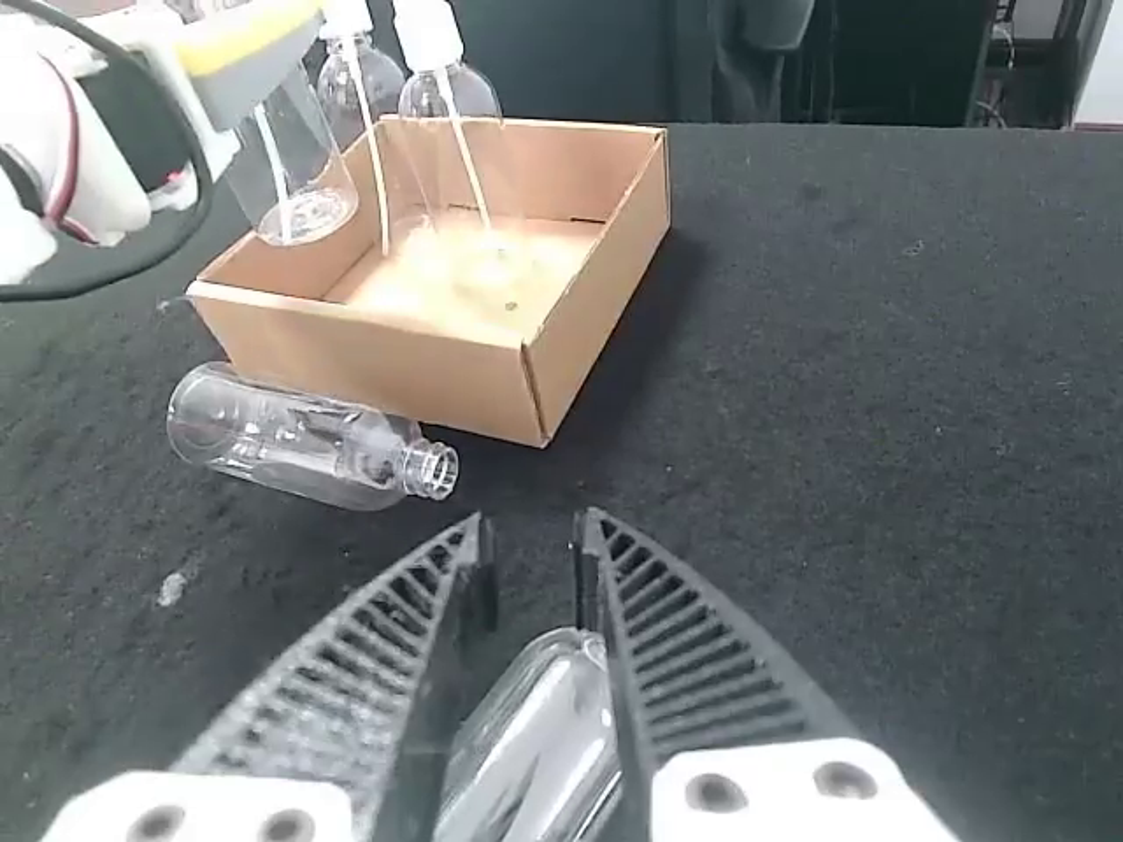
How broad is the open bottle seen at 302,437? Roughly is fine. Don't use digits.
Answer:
Four centimetres.
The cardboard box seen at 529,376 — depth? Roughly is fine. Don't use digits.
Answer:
Twenty-six centimetres.
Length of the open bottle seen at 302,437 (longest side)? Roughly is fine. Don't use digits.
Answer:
Eleven centimetres.
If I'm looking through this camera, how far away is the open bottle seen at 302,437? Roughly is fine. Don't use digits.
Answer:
Twenty-seven centimetres.
